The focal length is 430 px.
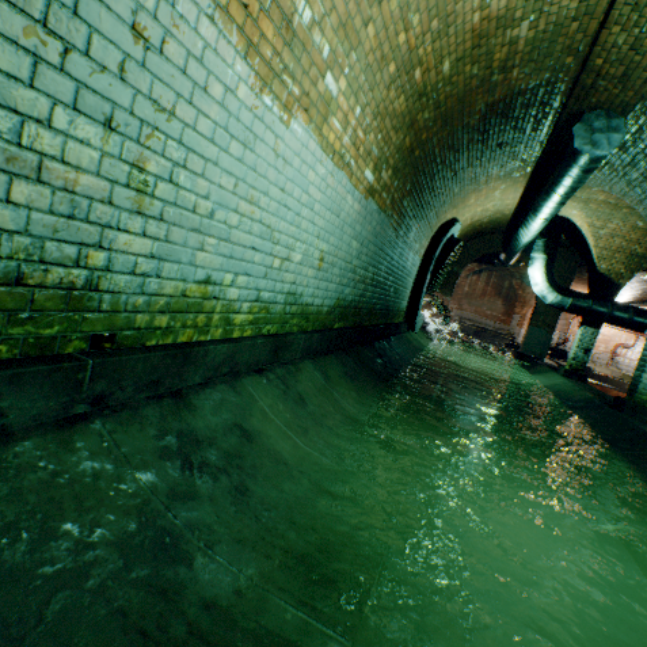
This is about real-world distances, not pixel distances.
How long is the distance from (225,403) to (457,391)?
6001mm

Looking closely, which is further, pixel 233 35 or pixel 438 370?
pixel 438 370

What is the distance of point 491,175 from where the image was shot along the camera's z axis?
977 centimetres

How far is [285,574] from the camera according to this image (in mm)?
1731

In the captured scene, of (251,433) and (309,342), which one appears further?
(309,342)

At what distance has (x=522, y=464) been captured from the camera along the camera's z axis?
4.56 m

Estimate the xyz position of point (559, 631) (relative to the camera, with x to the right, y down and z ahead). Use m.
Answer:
(1.15, 1.50, 2.07)

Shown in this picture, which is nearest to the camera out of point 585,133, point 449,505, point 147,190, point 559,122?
point 147,190

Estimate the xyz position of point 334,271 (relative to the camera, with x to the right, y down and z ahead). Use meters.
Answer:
(0.13, -0.57, 4.82)

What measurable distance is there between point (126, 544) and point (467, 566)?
1834 millimetres

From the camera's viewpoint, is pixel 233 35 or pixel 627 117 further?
pixel 627 117

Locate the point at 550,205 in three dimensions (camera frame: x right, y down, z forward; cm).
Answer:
(448, -233, 850)

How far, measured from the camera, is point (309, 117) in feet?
10.3

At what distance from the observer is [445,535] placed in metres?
2.67

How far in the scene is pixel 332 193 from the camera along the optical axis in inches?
159

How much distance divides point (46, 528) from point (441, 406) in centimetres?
549

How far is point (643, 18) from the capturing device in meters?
4.41

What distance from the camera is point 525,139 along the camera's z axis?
26.1 feet

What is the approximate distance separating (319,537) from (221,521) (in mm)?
480

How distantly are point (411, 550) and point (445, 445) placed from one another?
2184mm

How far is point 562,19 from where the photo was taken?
4.77 metres

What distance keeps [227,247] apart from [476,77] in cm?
458

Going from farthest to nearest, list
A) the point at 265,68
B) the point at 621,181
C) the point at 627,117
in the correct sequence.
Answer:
1. the point at 621,181
2. the point at 627,117
3. the point at 265,68
